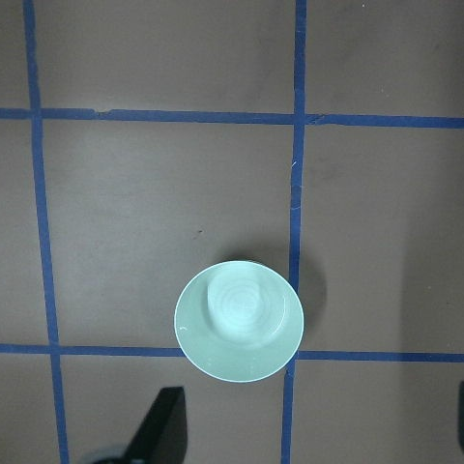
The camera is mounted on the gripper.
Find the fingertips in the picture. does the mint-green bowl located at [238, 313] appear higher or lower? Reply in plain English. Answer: In the picture, the mint-green bowl located at [238, 313] appears higher than the fingertips.
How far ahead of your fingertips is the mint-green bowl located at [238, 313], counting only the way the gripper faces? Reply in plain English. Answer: Estimated 28.7cm.
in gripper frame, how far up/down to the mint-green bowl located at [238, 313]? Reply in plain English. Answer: Go 5.1cm down.
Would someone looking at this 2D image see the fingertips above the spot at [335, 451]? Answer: Yes.
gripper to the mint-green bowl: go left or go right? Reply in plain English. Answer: Looks like left.
